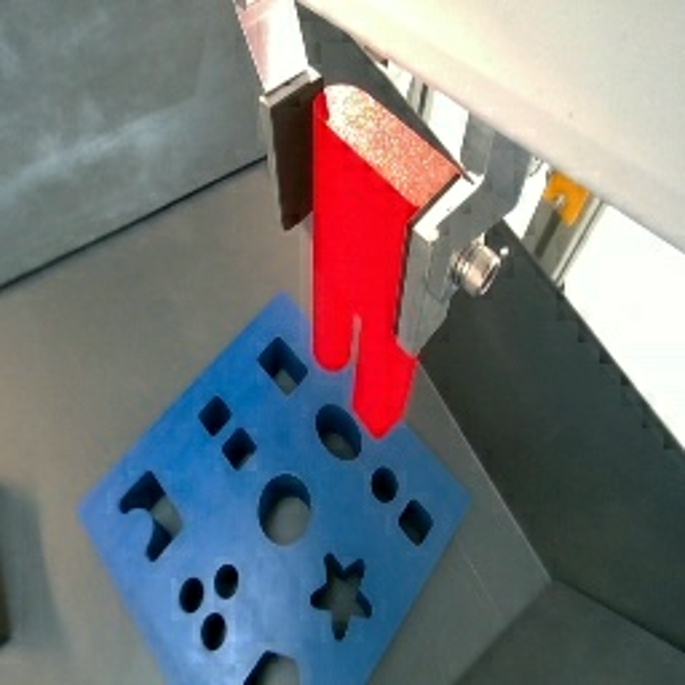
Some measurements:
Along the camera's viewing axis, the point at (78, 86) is 472 millimetres out.
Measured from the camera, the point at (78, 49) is 468 millimetres away.
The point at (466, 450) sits 411 millimetres from the camera.
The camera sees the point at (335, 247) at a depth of 149 millimetres.
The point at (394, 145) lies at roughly 125 millimetres from the camera.
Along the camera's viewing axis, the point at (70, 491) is 386 millimetres out.
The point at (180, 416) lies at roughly 364 millimetres from the camera.
